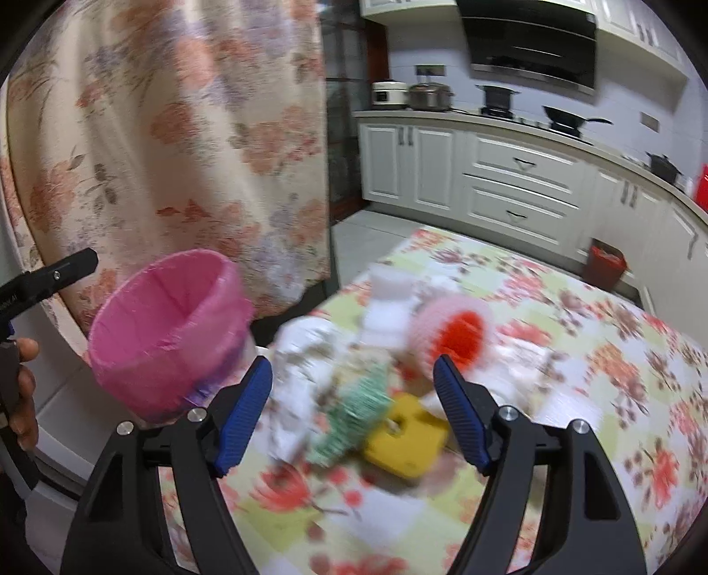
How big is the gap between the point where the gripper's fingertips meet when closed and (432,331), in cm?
10.5

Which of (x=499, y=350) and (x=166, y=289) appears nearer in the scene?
(x=499, y=350)

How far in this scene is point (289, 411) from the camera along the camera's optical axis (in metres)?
0.196

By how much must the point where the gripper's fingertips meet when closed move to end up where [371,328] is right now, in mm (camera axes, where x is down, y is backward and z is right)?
(3, -157, 19)

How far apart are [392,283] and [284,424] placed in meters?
0.186

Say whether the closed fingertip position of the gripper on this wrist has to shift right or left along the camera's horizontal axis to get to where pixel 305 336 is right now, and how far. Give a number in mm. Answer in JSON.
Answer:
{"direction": "left", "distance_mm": 42}

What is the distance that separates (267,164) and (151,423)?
1.618 ft

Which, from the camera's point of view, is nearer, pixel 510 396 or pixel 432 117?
pixel 510 396

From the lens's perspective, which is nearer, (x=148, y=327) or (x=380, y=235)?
(x=148, y=327)

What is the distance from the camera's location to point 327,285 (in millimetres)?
819

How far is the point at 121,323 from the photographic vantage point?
0.313 metres

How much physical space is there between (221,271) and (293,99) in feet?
1.294

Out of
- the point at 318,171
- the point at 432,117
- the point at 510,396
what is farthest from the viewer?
the point at 432,117

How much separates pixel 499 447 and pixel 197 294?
0.470 meters

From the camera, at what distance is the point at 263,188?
50.1 cm

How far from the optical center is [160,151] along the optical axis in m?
0.309

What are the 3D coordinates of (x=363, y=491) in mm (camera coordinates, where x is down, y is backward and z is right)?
(164, -180, 9)

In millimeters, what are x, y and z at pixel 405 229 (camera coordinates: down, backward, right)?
(-421, -1822, 367)

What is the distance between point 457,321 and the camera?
208mm

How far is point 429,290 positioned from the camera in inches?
12.28

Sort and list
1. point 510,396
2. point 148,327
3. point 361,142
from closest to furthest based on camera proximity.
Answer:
point 510,396 < point 148,327 < point 361,142

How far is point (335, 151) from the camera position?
1.918 meters

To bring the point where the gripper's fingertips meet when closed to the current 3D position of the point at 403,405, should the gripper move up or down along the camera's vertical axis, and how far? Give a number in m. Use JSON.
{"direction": "down", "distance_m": 0.058}

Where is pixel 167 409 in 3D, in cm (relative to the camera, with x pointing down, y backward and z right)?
(13.4, -23.4, -20.9)

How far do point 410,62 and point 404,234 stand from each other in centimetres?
149.2

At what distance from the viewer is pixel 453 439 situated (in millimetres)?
205

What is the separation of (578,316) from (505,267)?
0.148 meters
